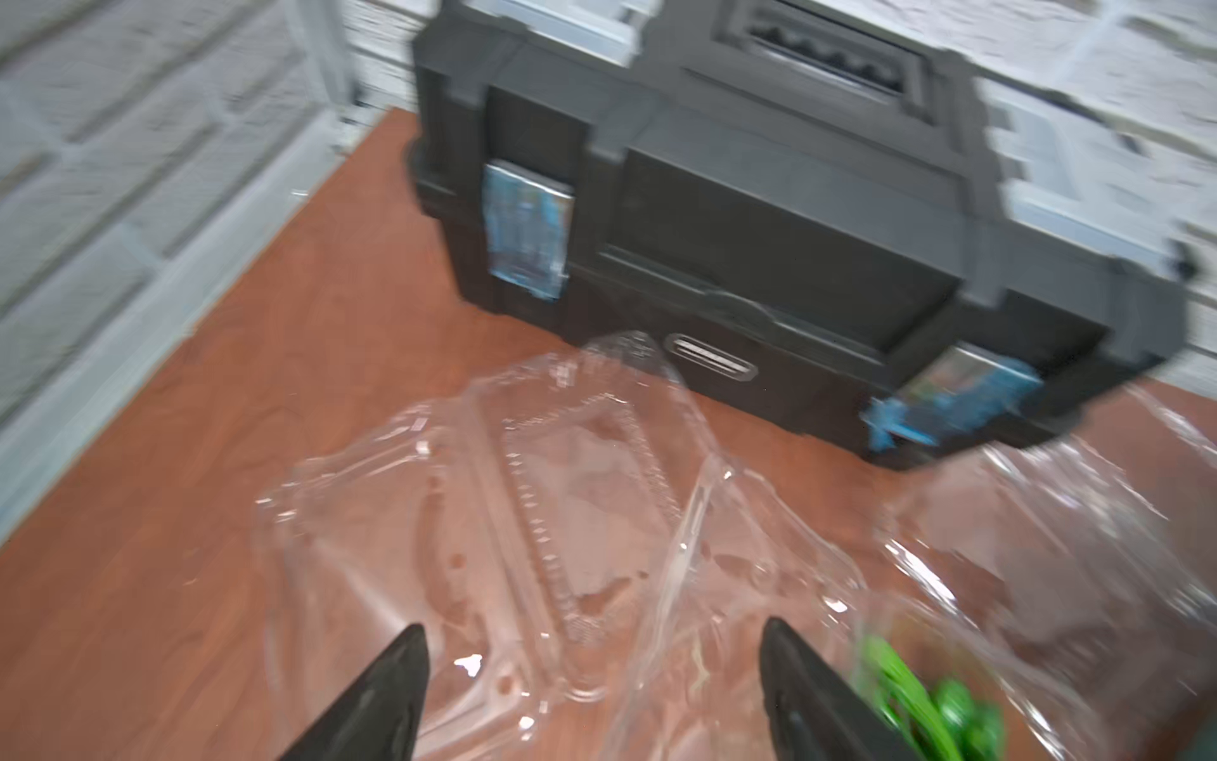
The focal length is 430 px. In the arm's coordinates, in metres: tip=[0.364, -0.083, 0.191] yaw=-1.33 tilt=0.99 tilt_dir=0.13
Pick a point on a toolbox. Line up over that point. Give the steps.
Toolbox: pixel (881, 236)
Going straight down, the gripper lands at: (549, 635)
Gap right in the image ≈ 0.126 m
Gap up in the image ≈ 0.143 m
Image right, in the arm's axes = (cos(yaw), sin(yaw)) = (cos(-1.33), sin(-1.33)) = (0.238, -0.971)
Image up, in the arm's axes = (-sin(yaw), cos(yaw)) = (0.971, 0.238)
Move = gap right × image right + gap up × image up = 0.126 × (0.238, -0.971) + 0.143 × (0.971, 0.238) = (0.169, -0.088) m
Target = tip + move = (0.364, -0.083) + (0.169, -0.088) = (0.533, -0.171) m
Distance to move = √(0.169² + (-0.088)²) = 0.191 m
Lined up to begin with (within 0.02 m)? 0.191 ≥ 0.02, so no
